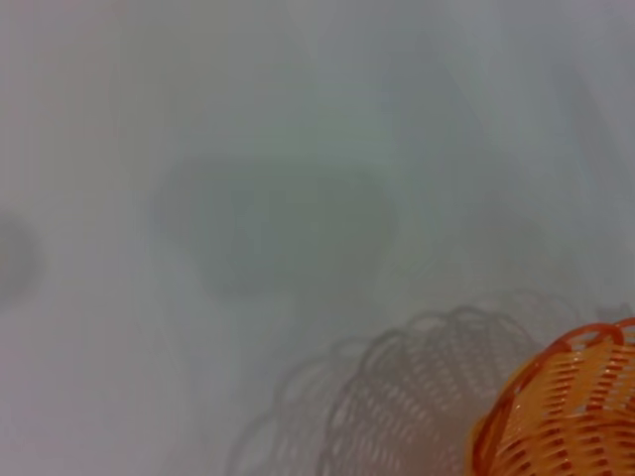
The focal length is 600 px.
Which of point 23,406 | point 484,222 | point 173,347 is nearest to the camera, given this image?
point 23,406

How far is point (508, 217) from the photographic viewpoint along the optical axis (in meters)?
0.344

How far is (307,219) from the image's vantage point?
246 millimetres

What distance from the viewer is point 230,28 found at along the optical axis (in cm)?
25.4

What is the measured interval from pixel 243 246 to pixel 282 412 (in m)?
0.060

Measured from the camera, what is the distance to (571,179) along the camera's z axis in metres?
0.411

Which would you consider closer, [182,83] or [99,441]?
[99,441]

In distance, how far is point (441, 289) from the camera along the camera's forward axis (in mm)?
286

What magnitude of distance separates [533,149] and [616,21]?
0.287m

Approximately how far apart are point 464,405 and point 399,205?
0.311 ft

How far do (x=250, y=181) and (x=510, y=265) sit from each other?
167 mm

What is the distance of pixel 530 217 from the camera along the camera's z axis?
0.360 metres

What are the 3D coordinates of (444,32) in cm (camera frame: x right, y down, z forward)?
(8.0, -12.6, 36.7)

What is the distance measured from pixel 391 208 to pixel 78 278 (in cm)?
14.9

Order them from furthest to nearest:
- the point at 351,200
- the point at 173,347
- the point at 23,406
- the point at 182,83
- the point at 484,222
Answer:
the point at 484,222
the point at 351,200
the point at 182,83
the point at 173,347
the point at 23,406

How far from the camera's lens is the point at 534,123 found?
1.323ft

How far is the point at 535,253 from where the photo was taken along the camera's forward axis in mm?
350

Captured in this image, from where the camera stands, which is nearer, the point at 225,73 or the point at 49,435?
the point at 49,435

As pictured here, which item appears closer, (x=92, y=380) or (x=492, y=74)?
(x=92, y=380)

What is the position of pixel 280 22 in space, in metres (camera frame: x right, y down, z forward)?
(-0.014, -0.099, 0.275)

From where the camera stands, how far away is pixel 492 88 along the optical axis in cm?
38.3

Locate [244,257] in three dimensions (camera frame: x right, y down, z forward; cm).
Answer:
(-2.4, 0.6, 22.0)

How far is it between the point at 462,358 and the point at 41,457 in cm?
18.5
